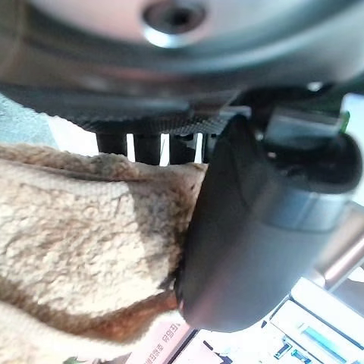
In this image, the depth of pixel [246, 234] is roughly 55 millimetres.
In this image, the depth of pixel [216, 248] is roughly 63 millimetres.
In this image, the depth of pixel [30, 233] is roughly 67 millimetres.
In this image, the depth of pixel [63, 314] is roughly 68 millimetres.
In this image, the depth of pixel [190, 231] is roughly 69 millimetres.
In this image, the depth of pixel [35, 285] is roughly 67 millimetres.
